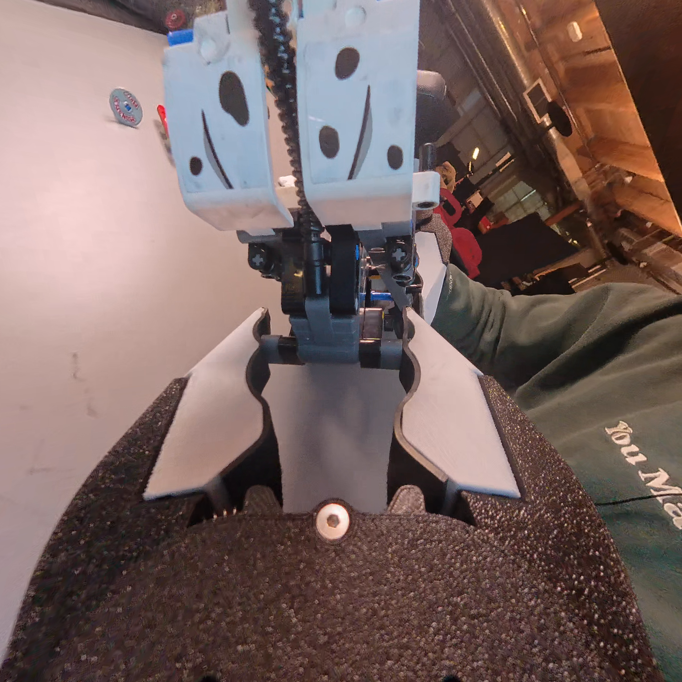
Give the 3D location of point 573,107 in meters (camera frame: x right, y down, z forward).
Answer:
(3.858, -3.870, 4.748)

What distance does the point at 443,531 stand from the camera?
5.1cm

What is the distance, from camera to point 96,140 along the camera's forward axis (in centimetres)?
20.5

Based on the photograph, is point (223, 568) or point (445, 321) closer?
point (223, 568)

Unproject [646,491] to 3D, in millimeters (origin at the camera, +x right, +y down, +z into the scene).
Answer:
(230, 113, 215)

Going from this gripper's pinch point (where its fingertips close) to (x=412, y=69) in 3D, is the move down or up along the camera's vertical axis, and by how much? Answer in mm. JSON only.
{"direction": "up", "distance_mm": 40}

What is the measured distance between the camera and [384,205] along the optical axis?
0.070 metres

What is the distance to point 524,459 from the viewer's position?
68mm

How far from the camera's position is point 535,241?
111.8 cm

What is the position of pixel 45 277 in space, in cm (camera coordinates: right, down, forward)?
(-14.7, -3.2, 14.3)

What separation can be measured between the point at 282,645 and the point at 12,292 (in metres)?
0.181

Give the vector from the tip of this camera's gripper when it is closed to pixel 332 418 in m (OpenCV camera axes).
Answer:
(-0.007, 0.079, 0.083)

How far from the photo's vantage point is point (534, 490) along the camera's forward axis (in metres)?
0.061

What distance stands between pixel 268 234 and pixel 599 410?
36.3 centimetres

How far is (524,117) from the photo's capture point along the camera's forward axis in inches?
190.20

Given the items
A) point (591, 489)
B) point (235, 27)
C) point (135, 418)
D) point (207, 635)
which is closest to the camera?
point (207, 635)

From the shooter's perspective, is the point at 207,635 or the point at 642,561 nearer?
the point at 207,635

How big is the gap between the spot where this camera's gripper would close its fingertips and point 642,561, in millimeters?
267

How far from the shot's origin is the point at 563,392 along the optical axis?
1.123 ft

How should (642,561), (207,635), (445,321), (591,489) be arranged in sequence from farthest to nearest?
(445,321), (591,489), (642,561), (207,635)

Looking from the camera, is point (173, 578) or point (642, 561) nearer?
point (173, 578)

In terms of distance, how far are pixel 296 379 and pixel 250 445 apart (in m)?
0.160

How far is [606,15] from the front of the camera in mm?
2668

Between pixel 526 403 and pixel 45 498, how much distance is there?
43.4 centimetres

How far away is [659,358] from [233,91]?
1.386 ft

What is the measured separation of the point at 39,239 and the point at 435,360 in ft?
0.673

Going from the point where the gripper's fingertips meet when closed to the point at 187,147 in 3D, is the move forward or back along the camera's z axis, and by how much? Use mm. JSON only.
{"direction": "back", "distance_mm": 84}
